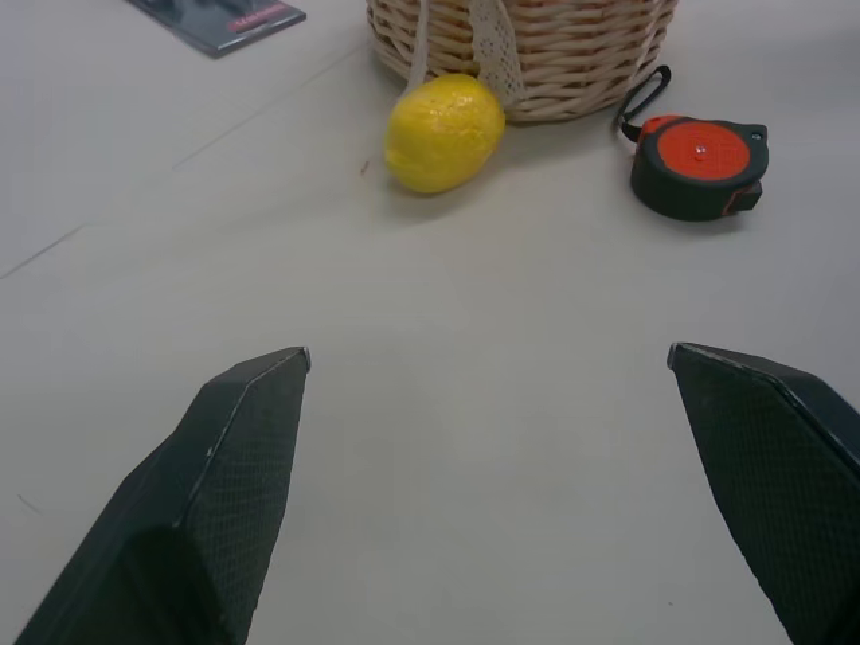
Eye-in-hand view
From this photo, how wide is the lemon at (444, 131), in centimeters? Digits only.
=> 6.8
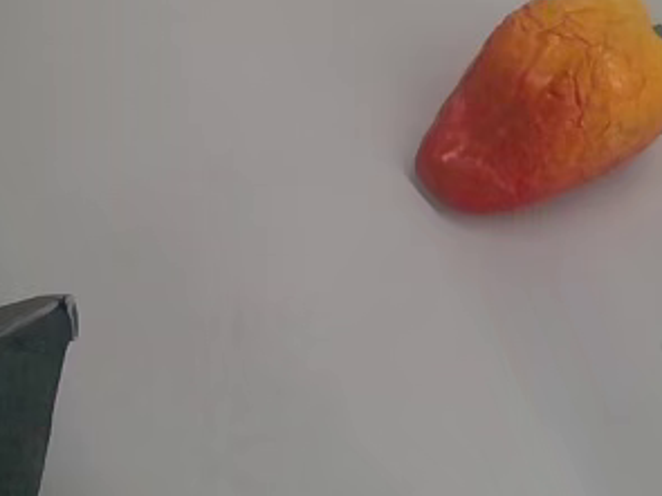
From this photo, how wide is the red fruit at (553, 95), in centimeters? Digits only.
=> 4.4
